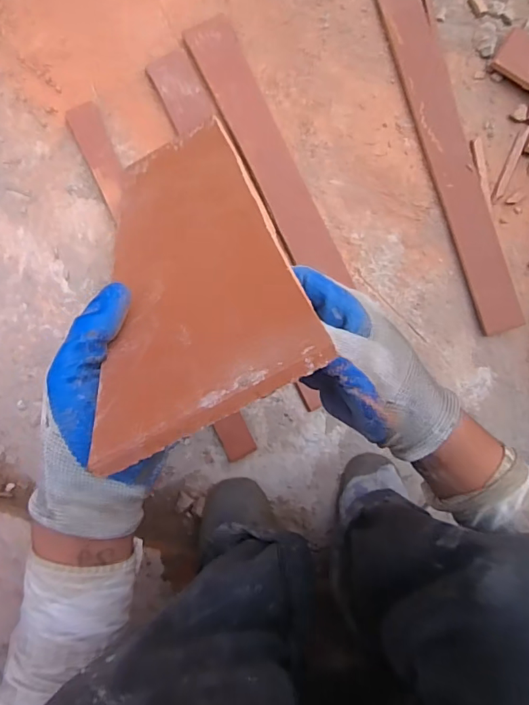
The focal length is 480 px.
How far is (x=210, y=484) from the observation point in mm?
646

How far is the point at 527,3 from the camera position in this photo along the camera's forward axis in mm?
637

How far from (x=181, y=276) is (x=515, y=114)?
22.54 inches

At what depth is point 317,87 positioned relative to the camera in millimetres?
639

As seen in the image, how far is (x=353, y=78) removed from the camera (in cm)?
63.8

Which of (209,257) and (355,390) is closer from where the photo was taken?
(355,390)

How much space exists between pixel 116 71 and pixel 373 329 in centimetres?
53.1

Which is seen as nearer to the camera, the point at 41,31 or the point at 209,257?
the point at 209,257

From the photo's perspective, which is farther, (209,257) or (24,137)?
(24,137)

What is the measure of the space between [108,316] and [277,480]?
41.9 centimetres

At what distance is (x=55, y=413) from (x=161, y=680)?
14.9cm

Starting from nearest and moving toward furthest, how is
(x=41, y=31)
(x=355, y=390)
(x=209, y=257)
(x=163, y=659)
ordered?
(x=163, y=659) < (x=355, y=390) < (x=209, y=257) < (x=41, y=31)

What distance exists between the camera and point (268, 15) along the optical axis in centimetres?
62.9

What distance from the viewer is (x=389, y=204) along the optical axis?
64.7 cm

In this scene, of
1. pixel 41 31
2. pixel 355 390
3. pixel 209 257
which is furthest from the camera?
pixel 41 31

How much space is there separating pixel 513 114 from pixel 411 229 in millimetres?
206

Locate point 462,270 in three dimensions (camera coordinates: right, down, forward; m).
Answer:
(0.268, -0.112, 0.651)

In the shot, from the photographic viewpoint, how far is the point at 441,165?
0.636 m

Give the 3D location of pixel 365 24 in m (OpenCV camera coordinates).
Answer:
(0.133, -0.432, 0.632)

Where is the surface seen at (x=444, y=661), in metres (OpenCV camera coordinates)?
(0.086, 0.147, 0.228)

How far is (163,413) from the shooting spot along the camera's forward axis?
237mm

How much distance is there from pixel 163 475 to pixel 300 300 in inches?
18.33

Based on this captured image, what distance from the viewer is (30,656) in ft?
1.002
